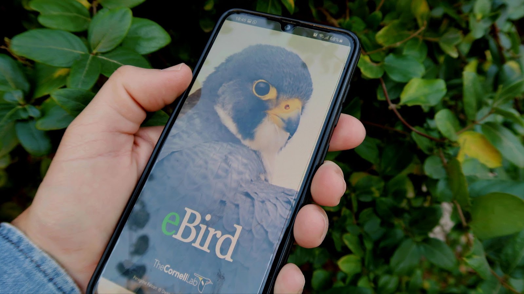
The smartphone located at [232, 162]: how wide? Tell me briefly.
A grasp on the smartphone located at [232, 162] requires a jaw opening of about 75 mm.
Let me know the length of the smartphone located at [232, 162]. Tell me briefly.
Measured end to end, the smartphone located at [232, 162] is approximately 150 mm.
